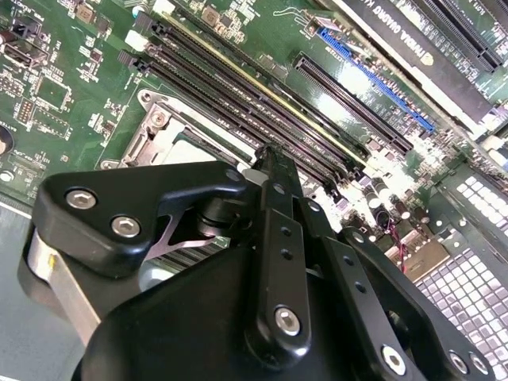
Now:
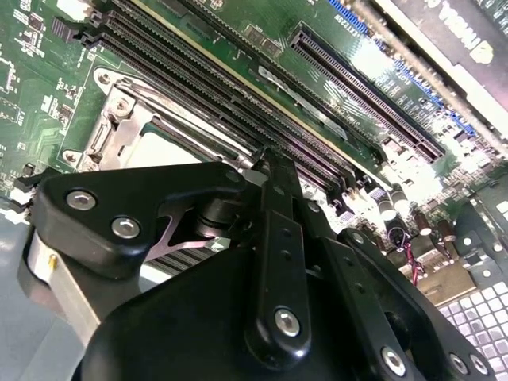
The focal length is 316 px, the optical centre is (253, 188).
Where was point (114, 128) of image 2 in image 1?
[150, 139]
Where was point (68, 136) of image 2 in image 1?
[108, 147]
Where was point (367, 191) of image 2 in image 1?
[358, 180]
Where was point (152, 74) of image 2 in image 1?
[187, 92]
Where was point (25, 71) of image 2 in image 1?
[80, 94]
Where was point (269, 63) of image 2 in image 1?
[278, 82]
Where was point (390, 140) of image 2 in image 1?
[371, 140]
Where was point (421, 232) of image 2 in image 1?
[402, 216]
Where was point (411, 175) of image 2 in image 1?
[390, 169]
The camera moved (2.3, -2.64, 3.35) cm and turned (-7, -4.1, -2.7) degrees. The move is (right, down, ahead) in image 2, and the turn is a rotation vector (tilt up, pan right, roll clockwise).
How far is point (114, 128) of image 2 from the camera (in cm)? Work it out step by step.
In image 1: (150, 139)
Lens distortion: small
With the camera's turn undone = (150, 139) rotated by (7, 4.1, 2.7) degrees = (175, 96)
Shift in x = 175 - 114 = 61 px
Pixels from centre = 175 - 253 = -78 px
Depth = (focal length * move right - pixels from centre * move ahead) / shift = (316 * 2.3 - (-78) * 3.35) / 61 = (726.8 - (-261.3)) / 61 = 988.1 / 61 = 16.2 cm
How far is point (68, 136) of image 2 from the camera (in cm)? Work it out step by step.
In image 1: (108, 147)
Lens distortion: small
With the camera's turn undone = (108, 147) rotated by (7, 4.1, 2.7) degrees = (134, 102)
Shift in x = 134 - 68 = 66 px
Pixels from centre = 134 - 253 = -119 px
Depth = (focal length * move right - pixels from centre * move ahead) / shift = (316 * 2.3 - (-119) * 3.35) / 66 = (726.8 - (-398.65)) / 66 = 1125.45 / 66 = 17.1 cm
